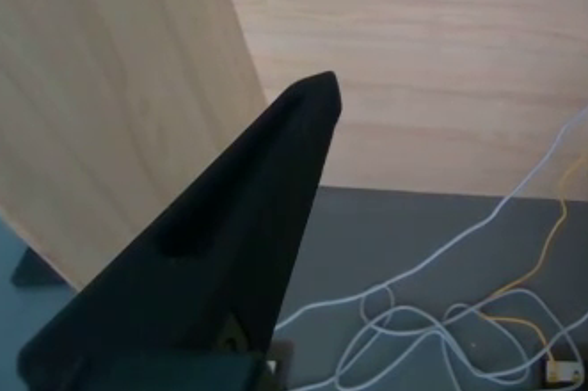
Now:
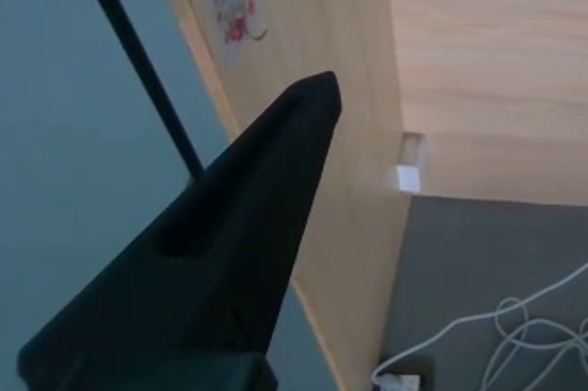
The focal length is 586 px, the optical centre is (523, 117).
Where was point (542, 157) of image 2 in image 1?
[412, 143]
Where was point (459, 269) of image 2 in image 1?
[332, 253]
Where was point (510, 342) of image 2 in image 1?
[371, 328]
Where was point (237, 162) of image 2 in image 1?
on the gripper
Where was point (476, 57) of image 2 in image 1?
[316, 41]
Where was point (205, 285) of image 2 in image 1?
on the gripper
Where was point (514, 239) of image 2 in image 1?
[392, 224]
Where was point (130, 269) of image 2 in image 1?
on the gripper
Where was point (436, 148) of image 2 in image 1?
hidden
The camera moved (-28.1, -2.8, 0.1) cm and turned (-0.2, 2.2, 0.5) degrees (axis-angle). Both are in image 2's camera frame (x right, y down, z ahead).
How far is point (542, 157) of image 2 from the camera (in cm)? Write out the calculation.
Same point in image 1: (412, 143)
Lens distortion: small
Without the rotation = (412, 143) rotated by (0.2, -2.2, -0.5) degrees = (389, 142)
Disparity in x = 389 - 542 = -153 px
Pixels from centre = 389 - 523 = -134 px
Depth = (focal length * move right - pixels from centre * move ahead) / disparity = (586 * (-28.1) - (-134) * 0.1) / (-153) = (-16466.6 - (-13.4)) / (-153) = -16453.2 / (-153) = 107.5 cm
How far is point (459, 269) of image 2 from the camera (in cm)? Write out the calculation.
Same point in image 1: (332, 253)
Lens distortion: small
Without the rotation = (332, 253) rotated by (0.2, -2.2, -0.5) degrees = (308, 254)
Disparity in x = 308 - 459 = -151 px
Pixels from centre = 308 - 523 = -215 px
Depth = (focal length * move right - pixels from centre * move ahead) / disparity = (586 * (-28.1) - (-215) * 0.1) / (-151) = (-16466.6 - (-21.5)) / (-151) = -16445.1 / (-151) = 108.9 cm
